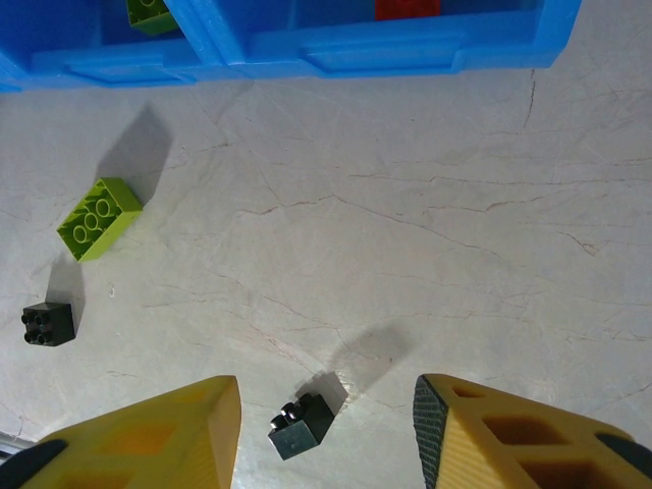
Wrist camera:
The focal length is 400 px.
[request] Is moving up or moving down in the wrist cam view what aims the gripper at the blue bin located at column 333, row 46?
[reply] Up
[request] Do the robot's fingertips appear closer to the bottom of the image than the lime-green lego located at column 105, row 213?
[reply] Yep
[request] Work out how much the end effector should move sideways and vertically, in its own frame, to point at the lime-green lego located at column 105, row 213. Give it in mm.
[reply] Left: 162 mm / down: 36 mm
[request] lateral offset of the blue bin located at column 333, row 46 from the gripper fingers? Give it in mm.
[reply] Right: 3 mm
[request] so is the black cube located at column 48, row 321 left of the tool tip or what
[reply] Yep
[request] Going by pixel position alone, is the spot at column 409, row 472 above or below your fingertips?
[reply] Below
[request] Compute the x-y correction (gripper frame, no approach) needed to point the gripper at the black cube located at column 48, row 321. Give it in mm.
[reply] Left: 229 mm / down: 129 mm
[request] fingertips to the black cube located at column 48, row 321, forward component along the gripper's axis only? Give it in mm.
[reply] 199 mm
